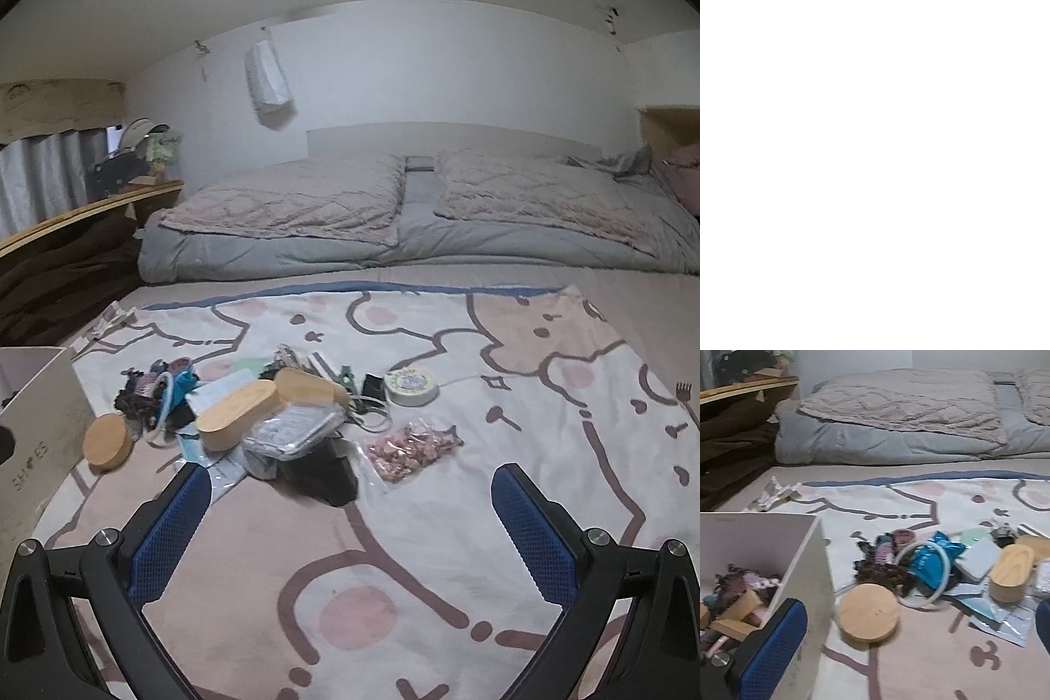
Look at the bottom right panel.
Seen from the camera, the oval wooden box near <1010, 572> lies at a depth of 272 mm.
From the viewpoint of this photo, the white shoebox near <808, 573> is 235 mm away.
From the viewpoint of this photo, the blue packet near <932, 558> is 317 mm away.
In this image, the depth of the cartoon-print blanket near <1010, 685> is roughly 190 mm.
